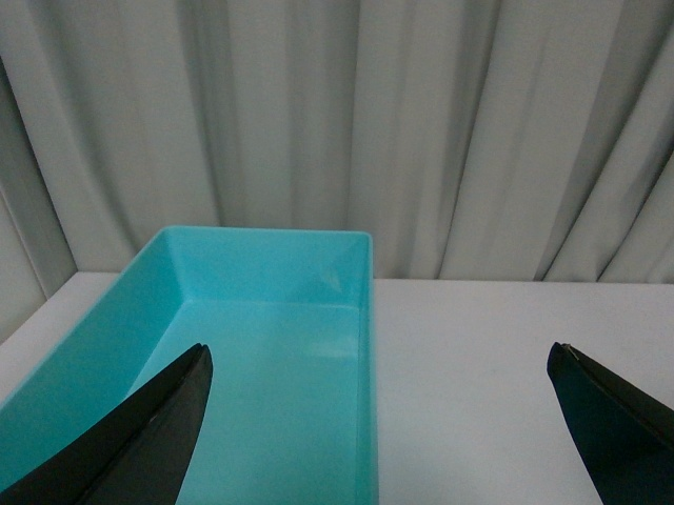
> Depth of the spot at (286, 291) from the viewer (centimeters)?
about 51.2 cm
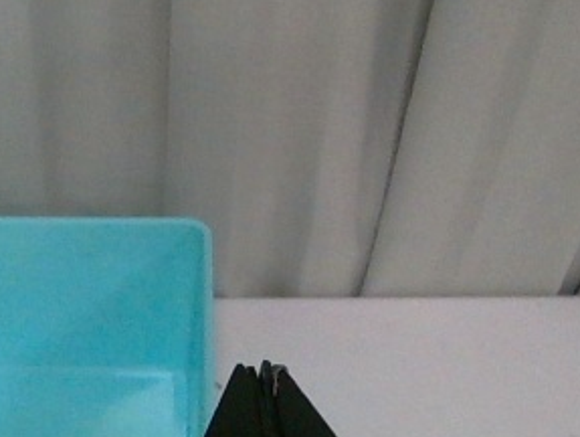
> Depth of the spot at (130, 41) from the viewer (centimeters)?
about 40.8 cm
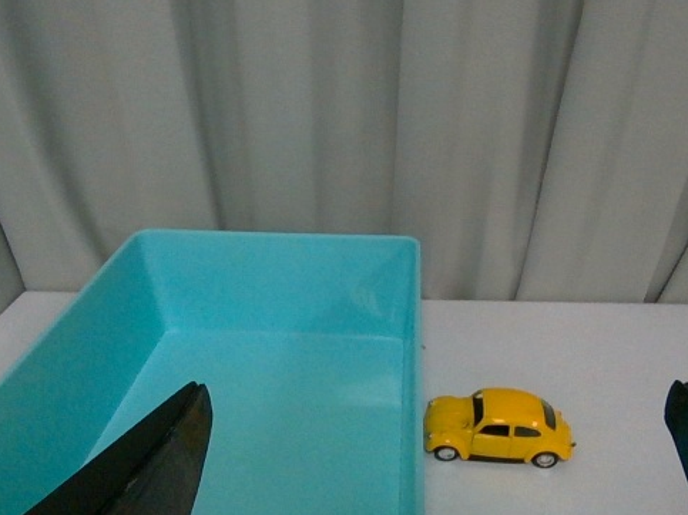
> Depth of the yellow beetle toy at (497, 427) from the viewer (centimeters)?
about 37.7 cm
